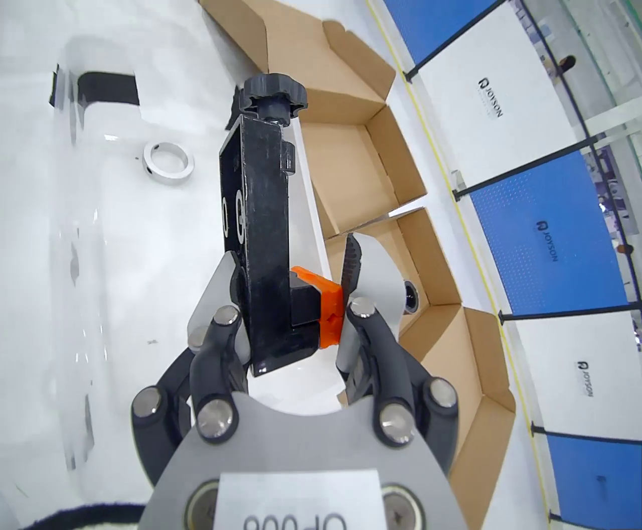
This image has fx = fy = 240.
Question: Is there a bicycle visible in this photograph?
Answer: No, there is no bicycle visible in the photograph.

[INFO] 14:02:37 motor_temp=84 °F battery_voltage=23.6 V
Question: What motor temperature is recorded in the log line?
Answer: 84 °F

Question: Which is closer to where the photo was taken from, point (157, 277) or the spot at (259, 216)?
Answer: spot at (259, 216)

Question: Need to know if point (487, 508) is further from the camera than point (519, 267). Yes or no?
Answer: No.

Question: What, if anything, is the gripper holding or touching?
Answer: A black device with an orange part

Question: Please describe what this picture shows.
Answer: A two-fingered gripper holds a black object with a knob and an orange part above a white surface, with open cardboard boxes, a white ring, and blue and white panels nearby.

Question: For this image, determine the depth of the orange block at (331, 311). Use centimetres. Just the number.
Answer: 11.6

